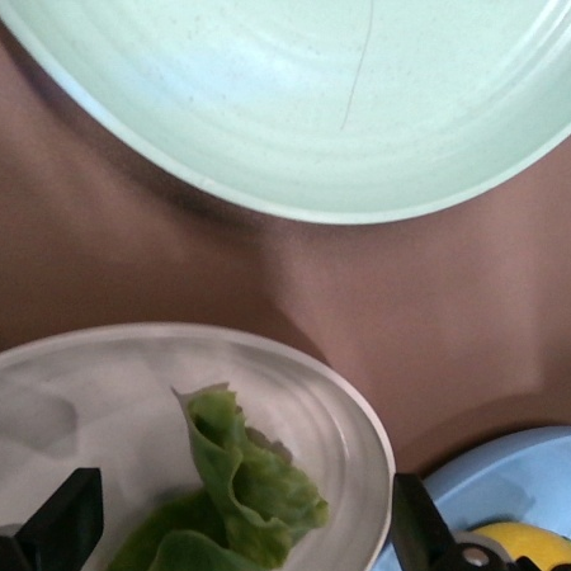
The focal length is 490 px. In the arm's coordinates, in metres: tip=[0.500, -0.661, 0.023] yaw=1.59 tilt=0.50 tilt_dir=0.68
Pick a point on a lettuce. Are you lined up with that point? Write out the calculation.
Lettuce: pixel (237, 495)
Going straight down, the gripper lands at: (240, 475)
Error right in the picture ≈ -0.001 m
Error up in the picture ≈ -0.011 m
Picture right, in the arm's axes = (cos(yaw), sin(yaw)) = (cos(1.59), sin(1.59)) = (-0.019, 1.000)
Picture up, in the arm's axes = (-sin(yaw), cos(yaw)) = (-1.000, -0.019)
Move = error right · picture right + error up · picture up = -0.001 · (-0.019, 1.000) + (-0.011) · (-1.000, -0.019) = (0.011, -0.001) m
New position = tip + move = (0.500, -0.661) + (0.011, -0.001) = (0.511, -0.662) m
Distance to move = √(0.011² + (-0.001)²) = 0.011 m
Lined up (within 0.02 m)? 0.011 < 0.02, so yes
